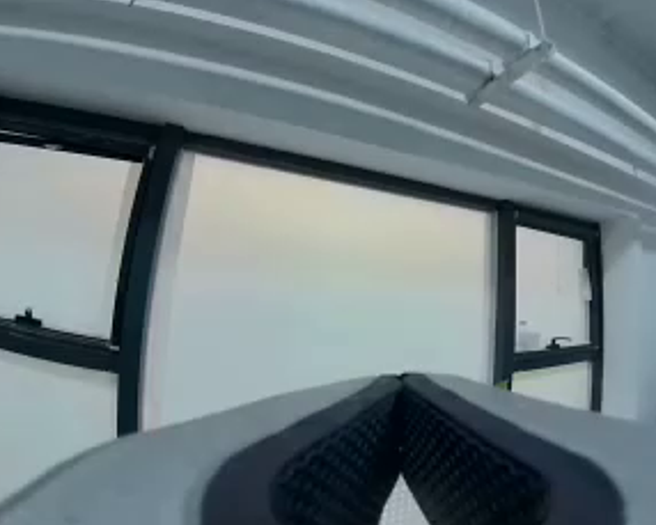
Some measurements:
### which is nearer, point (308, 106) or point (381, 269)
point (308, 106)

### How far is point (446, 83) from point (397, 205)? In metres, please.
0.65 metres

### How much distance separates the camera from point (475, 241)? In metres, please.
1.71 metres

